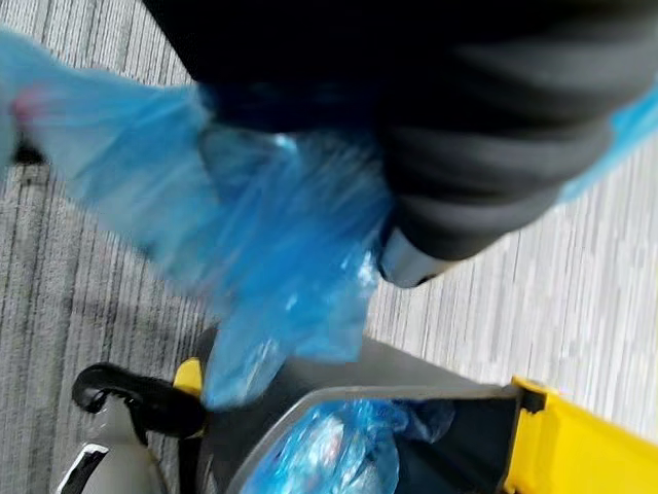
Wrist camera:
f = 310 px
(1) Tell me how far into the scene the surface at (30, 16) sits, measured from the camera. Reply in plain English.
Solution: The camera is 40.1 centimetres from the surface at (30, 16).
(2) Tell me how far into the scene the surface at (84, 422) sits, measured from the camera. Reply in plain English.
Solution: The camera is 45.5 centimetres from the surface at (84, 422).
(3) Tell me how far into the scene the surface at (15, 202) sits, measured from the camera. Reply in plain English.
Solution: The camera is 40.7 centimetres from the surface at (15, 202).
(4) Tell me how far into the scene the surface at (376, 217) sits, measured from the camera. Reply in plain English.
Solution: The camera is 9.7 centimetres from the surface at (376, 217).
(5) Tell me how far into the scene the surface at (567, 217) sits, measured from the camera. Reply in plain English.
Solution: The camera is 105.6 centimetres from the surface at (567, 217).
(6) Tell me how far into the scene the surface at (99, 277) sits, measured from the camera. Reply in plain English.
Solution: The camera is 45.2 centimetres from the surface at (99, 277).
(7) Distance between the surface at (376, 217) and the surface at (30, 16) please
Reply in plain English.
Solution: Close to 60.5 centimetres.
